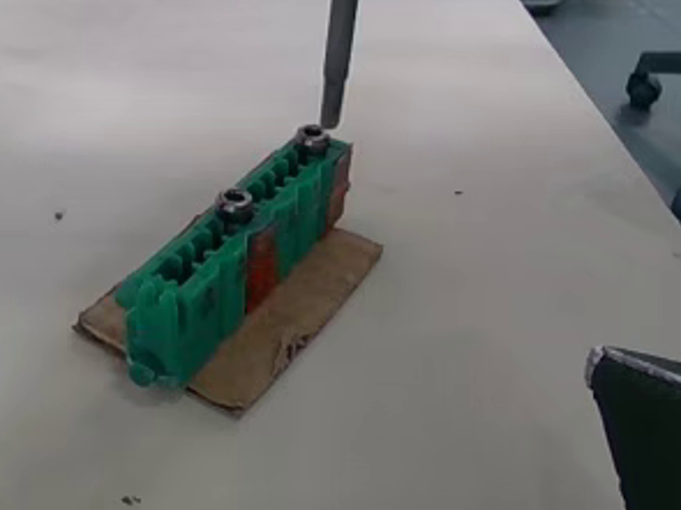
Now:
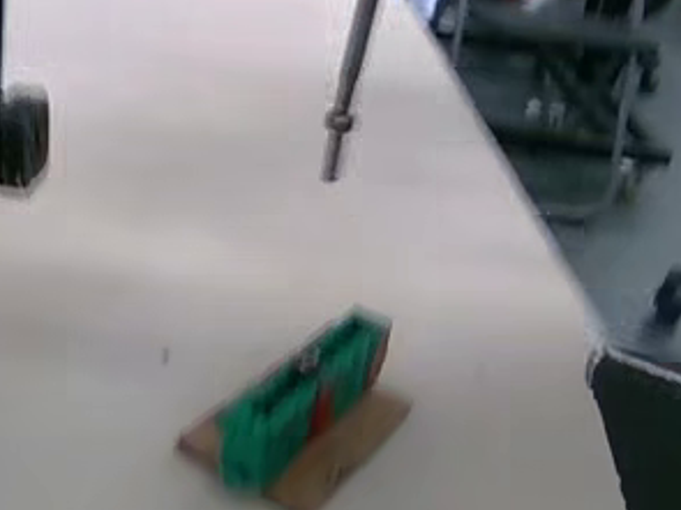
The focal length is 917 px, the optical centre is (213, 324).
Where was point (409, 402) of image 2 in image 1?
[379, 246]
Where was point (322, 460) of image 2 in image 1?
[261, 331]
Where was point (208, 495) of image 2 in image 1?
[118, 393]
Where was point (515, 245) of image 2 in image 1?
[486, 33]
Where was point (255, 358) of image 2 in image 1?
[173, 207]
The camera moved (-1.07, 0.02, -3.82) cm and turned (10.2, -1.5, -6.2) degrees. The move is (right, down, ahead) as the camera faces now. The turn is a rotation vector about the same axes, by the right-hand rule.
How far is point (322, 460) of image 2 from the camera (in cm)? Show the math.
Match in image 1: (261, 331)
Lens distortion: small
Corrected for the turn = (261, 331) rotated by (-10.2, 1.5, 6.2) degrees = (276, 503)
Parallax in x = 276 - 322 = -46 px
Pixels from centre = 276 - 213 = 63 px
Depth = (focal length · move right - pixels from centre · move ahead) / parallax = (917 · (-1.07) - 63 · (-3.82)) / (-46) = (-981.19 - (-240.66)) / (-46) = -740.53 / (-46) = 16.1 cm
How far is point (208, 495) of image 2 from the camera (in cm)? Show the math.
Match in image 1: (118, 393)
Lens distortion: small
Corrected for the turn = (118, 393) rotated by (-10.2, 1.5, 6.2) degrees = (124, 551)
Parallax in x = 124 - 208 = -84 px
Pixels from centre = 124 - 213 = -89 px
Depth = (focal length · move right - pixels from centre · move ahead) / parallax = (917 · (-1.07) - (-89) · (-3.82)) / (-84) = (-981.19 - 339.98) / (-84) = -1321.17 / (-84) = 15.7 cm
